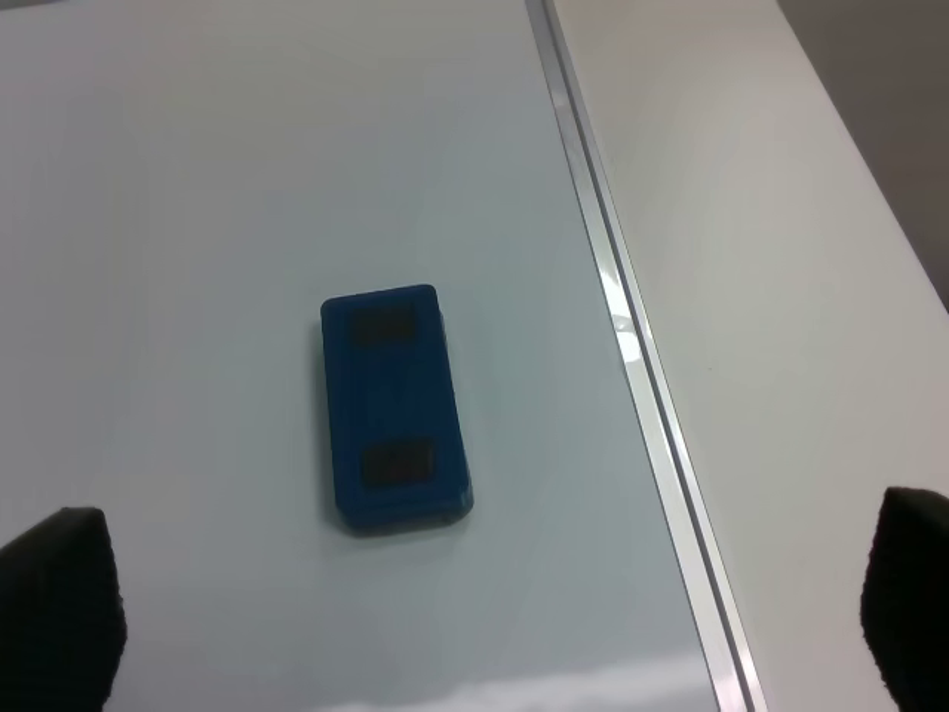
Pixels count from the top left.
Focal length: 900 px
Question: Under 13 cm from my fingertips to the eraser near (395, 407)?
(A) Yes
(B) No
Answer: (B)

